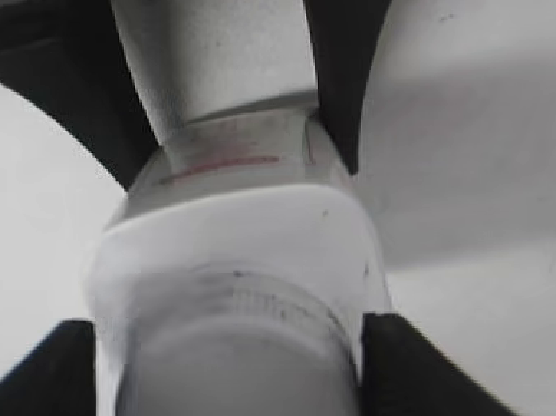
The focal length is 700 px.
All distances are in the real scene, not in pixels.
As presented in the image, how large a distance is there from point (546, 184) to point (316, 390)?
0.456 ft

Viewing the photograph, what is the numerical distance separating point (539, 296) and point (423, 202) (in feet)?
0.156

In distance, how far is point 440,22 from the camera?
21.0cm

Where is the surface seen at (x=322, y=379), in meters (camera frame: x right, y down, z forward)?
(0.007, 0.026, 0.107)

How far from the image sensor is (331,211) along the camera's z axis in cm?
12.7

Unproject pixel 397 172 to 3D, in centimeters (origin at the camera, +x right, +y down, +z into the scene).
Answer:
(3.7, -1.1, 22.2)

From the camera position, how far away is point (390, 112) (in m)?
0.218

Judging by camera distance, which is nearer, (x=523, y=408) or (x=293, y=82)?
(x=293, y=82)

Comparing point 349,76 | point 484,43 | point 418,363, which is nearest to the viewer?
point 418,363

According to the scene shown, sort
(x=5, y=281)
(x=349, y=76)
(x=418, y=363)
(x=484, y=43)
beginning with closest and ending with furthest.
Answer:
(x=418, y=363) < (x=349, y=76) < (x=484, y=43) < (x=5, y=281)

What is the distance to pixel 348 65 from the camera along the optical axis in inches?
6.72

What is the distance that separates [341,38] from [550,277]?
11.2cm

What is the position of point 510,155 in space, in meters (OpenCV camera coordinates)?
(0.070, -0.016, 0.218)

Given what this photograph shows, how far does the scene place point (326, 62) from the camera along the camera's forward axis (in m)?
0.170

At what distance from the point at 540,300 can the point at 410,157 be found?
0.062m

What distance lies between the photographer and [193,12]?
0.693 ft

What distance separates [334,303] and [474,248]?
11.6 cm

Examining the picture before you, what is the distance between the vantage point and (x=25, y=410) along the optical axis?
0.281 feet

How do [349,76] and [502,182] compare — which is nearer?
[349,76]

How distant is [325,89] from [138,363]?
96mm

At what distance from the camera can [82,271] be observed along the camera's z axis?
23.4 cm

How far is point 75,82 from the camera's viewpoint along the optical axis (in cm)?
15.7
